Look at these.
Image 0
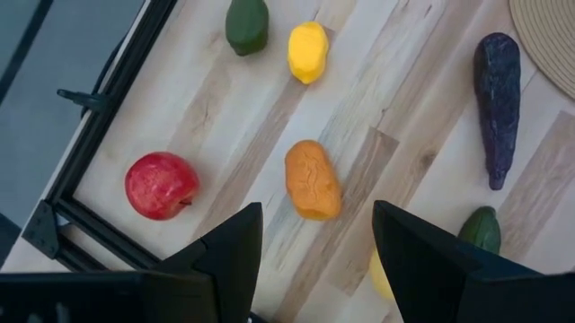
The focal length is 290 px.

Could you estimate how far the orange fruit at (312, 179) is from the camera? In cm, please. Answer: 31.3 cm
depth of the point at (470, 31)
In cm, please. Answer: 34.1 cm
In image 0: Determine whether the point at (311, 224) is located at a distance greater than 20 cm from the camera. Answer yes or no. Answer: Yes
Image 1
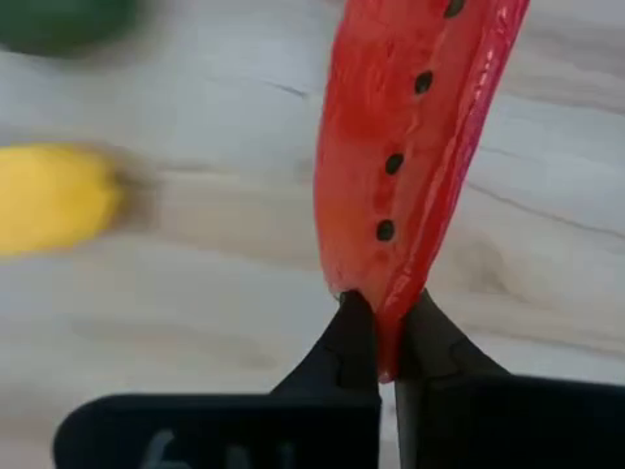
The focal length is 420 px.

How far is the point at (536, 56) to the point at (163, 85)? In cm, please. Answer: 17.8 cm
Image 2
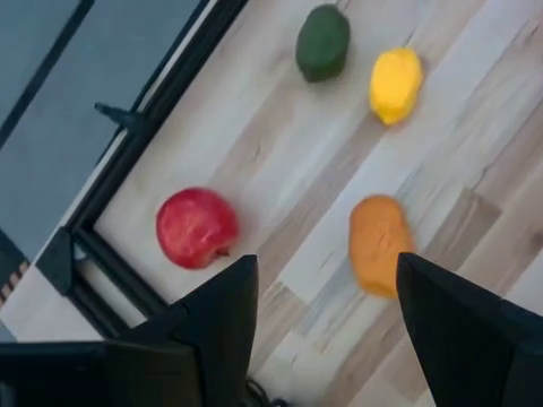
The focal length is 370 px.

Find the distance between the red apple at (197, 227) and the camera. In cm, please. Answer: 34.8 cm
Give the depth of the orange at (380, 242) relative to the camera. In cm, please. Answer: 30.5 cm
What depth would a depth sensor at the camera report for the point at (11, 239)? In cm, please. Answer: 174.0 cm
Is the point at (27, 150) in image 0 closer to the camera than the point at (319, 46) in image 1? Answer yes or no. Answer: No
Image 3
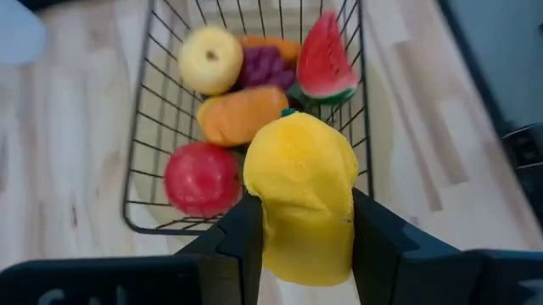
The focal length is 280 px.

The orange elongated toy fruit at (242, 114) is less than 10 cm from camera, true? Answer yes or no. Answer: No
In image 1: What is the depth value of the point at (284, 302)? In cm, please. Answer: 22.2 cm
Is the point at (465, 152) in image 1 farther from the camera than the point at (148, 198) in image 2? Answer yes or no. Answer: No
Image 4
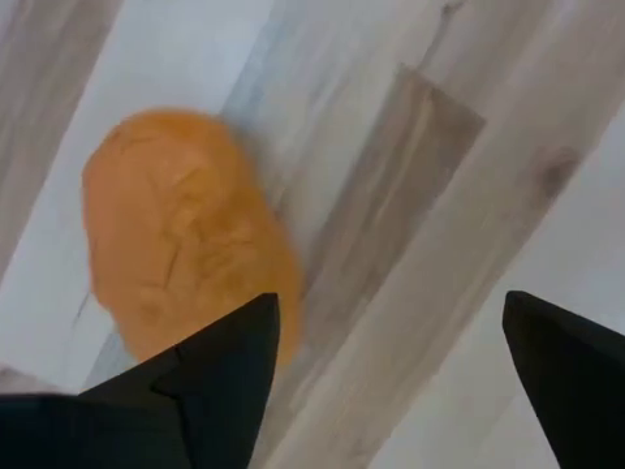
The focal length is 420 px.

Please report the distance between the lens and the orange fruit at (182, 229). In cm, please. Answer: 11.7 cm
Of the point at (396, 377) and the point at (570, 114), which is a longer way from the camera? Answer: The point at (396, 377)
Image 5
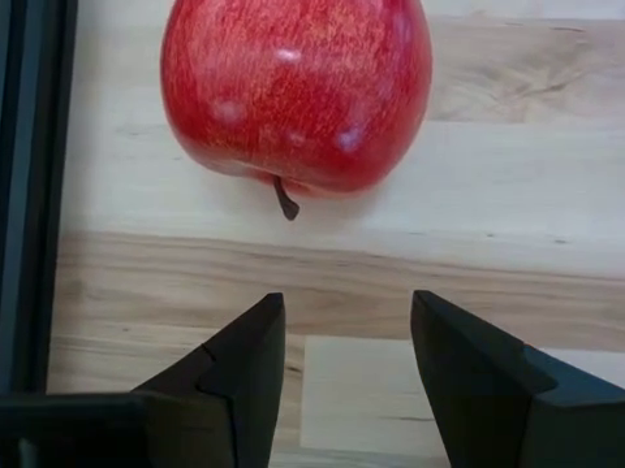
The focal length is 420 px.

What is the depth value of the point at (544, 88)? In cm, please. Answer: 17.0 cm
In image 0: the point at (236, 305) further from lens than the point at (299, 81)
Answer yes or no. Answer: No
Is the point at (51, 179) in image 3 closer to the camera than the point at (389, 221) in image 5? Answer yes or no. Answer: No
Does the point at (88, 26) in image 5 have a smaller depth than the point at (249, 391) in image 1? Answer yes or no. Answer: Yes
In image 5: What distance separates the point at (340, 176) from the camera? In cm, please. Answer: 12.2 cm
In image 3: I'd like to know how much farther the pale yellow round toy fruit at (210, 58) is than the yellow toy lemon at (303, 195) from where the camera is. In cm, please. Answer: 21.5 cm
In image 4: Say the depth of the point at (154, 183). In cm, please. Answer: 11.6 cm
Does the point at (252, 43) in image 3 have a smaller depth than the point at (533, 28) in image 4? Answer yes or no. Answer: No
